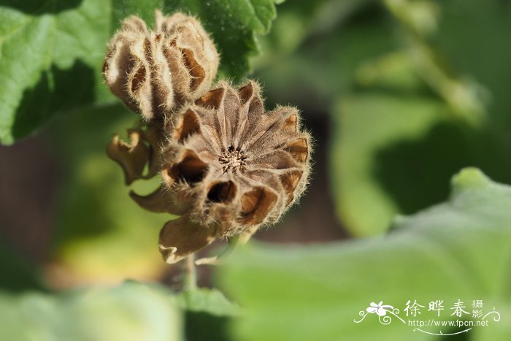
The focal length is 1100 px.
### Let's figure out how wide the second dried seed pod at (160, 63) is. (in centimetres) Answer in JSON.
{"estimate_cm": 1.5}

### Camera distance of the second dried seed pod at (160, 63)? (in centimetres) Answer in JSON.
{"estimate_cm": 14.3}

